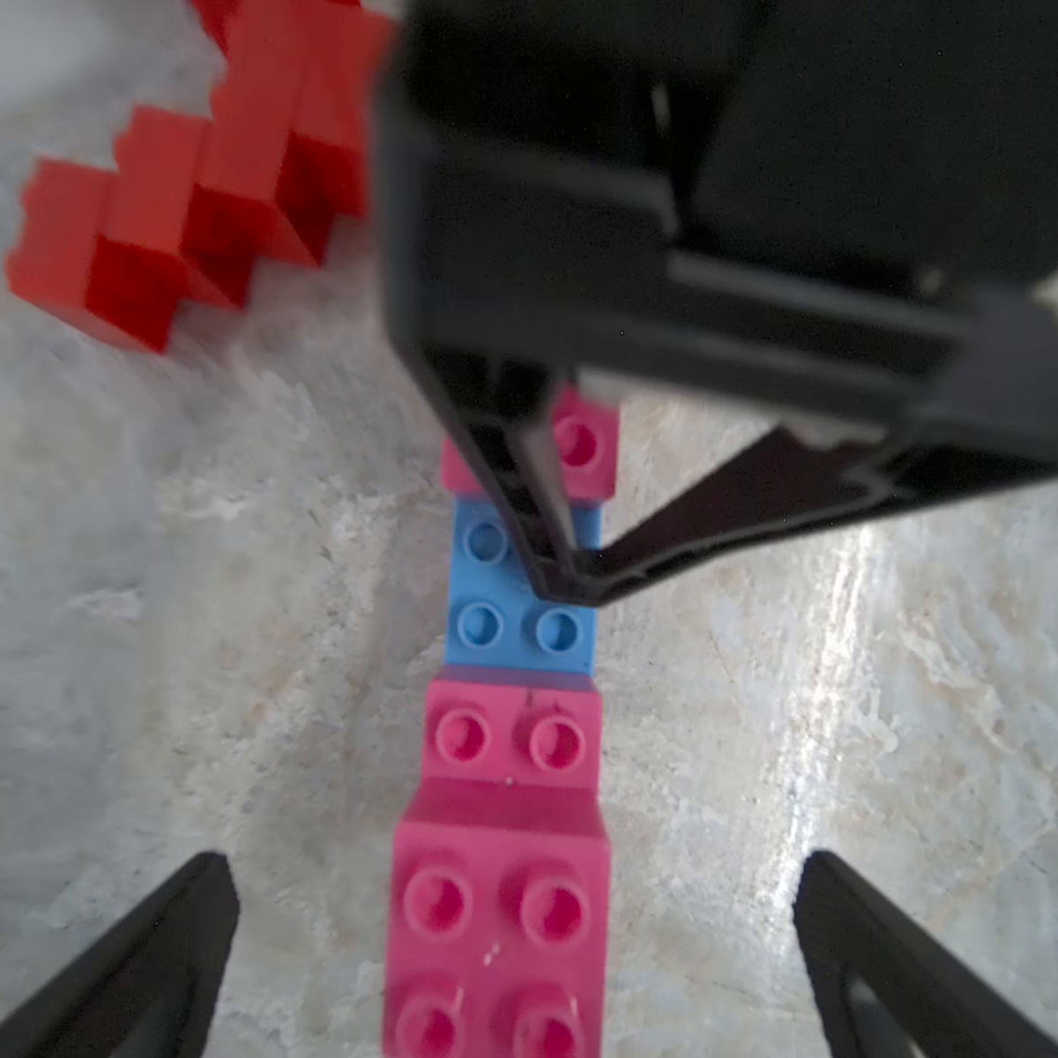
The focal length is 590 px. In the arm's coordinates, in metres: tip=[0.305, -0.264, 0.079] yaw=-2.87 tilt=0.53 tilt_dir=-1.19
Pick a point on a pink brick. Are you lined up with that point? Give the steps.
Pink brick: at (502, 853)
Where the gripper would land: (517, 873)
Error right in the picture ≈ -0.002 m
Error up in the picture ≈ 0.007 m
Picture right, in the arm's axes = (cos(yaw), sin(yaw)) = (cos(-2.87), sin(-2.87)) = (-0.963, -0.268)
Picture up, in the arm's axes = (-sin(yaw), cos(yaw)) = (0.268, -0.963)
Move = error right * picture right + error up * picture up = -0.002 * (-0.963, -0.268) + 0.007 * (0.268, -0.963) = (0.004, -0.006) m
Target = tip + move = (0.305, -0.264) + (0.004, -0.006) = (0.309, -0.270) m
Distance to move = sqrt(0.004^2 + (-0.006)^2) = 0.007 m
Lined up (within 0.02 m)? 0.007 < 0.02, so yes
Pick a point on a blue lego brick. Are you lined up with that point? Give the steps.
Blue lego brick: at (508, 629)
Where the gripper would land: (517, 873)
Error right in the picture ≈ -0.004 m
Error up in the picture ≈ 0.034 m
Picture right, in the arm's axes = (cos(yaw), sin(yaw)) = (cos(-2.87), sin(-2.87)) = (-0.963, -0.268)
Picture up, in the arm's axes = (-sin(yaw), cos(yaw)) = (0.268, -0.963)
Move = error right * picture right + error up * picture up = -0.004 * (-0.963, -0.268) + 0.034 * (0.268, -0.963) = (0.013, -0.032) m
Target = tip + move = (0.305, -0.264) + (0.013, -0.032) = (0.318, -0.296) m
Distance to move = sqrt(0.013^2 + (-0.032)^2) = 0.035 m
Lined up (within 0.02 m)? 0.035 >= 0.02, so no
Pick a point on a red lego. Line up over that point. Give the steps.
Red lego: at (73, 273)
Where the gripper would land: (517, 873)
Error right in the picture ≈ -0.105 m
Error up in the picture ≈ 0.111 m
Picture right, in the arm's axes = (cos(yaw), sin(yaw)) = (cos(-2.87), sin(-2.87)) = (-0.963, -0.268)
Picture up, in the arm's axes = (-sin(yaw), cos(yaw)) = (0.268, -0.963)
Move = error right * picture right + error up * picture up = -0.105 * (-0.963, -0.268) + 0.111 * (0.268, -0.963) = (0.131, -0.079) m
Target = tip + move = (0.305, -0.264) + (0.131, -0.079) = (0.436, -0.343) m
Distance to move = sqrt(0.131^2 + (-0.079)^2) = 0.153 m
Lined up before the move (within 0.02 m)? 0.153 >= 0.02, so no
